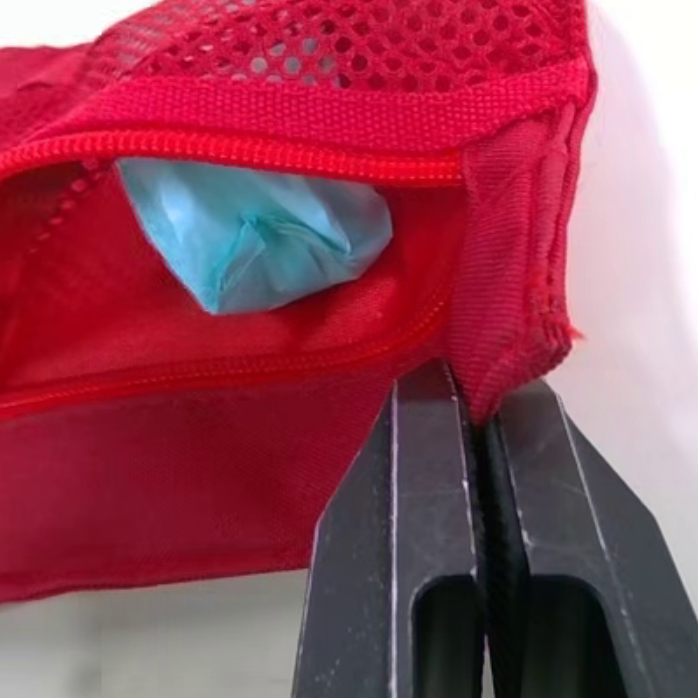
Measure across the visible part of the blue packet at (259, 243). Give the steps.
Physical span ≈ 3.9 cm
Opposite edges: (144, 230), (375, 258)
Span in the image = √((375 − 144)² + (258 − 230)²) = 233 px
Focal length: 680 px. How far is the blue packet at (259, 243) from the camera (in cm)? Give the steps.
Depth = focal length × physical span / span in the image = 680 × 3.9 / 233 = 11.4 cm
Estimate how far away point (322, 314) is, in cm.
12.1
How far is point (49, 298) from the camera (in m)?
0.123
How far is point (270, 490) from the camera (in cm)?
11.1
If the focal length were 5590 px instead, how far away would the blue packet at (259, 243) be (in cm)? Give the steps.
Depth = focal length × physical span / span in the image = 5590 × 3.9 / 233 = 93.6 cm
